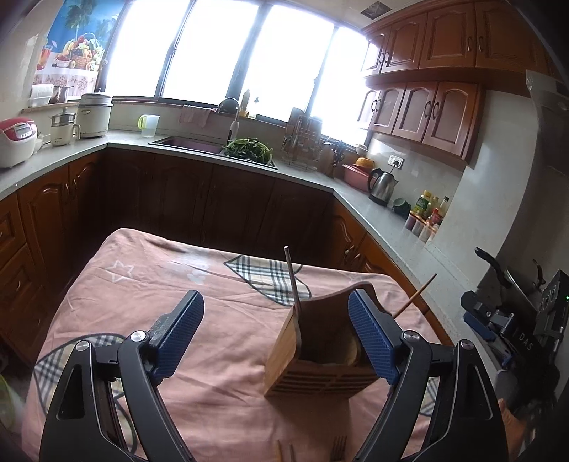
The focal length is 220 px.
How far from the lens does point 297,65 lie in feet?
4.95

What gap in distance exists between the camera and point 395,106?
1.11 metres

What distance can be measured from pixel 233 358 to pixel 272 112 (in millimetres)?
1861

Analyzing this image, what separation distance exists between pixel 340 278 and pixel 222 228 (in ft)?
3.10

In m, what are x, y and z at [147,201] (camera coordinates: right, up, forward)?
(-0.775, 0.197, 1.183)

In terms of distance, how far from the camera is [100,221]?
3.680 feet

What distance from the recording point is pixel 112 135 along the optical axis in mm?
1126

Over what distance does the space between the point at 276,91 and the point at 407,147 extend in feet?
3.82

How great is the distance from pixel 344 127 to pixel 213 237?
59.97 inches

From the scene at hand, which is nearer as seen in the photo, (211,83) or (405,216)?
(405,216)

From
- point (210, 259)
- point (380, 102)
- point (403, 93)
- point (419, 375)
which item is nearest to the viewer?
point (419, 375)

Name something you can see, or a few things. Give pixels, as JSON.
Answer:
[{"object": "dark metal chopstick", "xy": [293, 284]}, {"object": "fork", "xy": [338, 450]}, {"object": "wooden utensil holder", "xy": [320, 359]}]

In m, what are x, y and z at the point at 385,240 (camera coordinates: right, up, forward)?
(0.434, -0.028, 0.775)

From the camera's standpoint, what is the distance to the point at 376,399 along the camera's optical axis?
0.862 ft

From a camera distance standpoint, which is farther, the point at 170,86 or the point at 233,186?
the point at 170,86

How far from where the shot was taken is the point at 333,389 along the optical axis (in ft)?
0.78

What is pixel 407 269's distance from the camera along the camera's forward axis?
0.63m

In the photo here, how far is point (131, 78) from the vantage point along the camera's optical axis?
1.31 meters
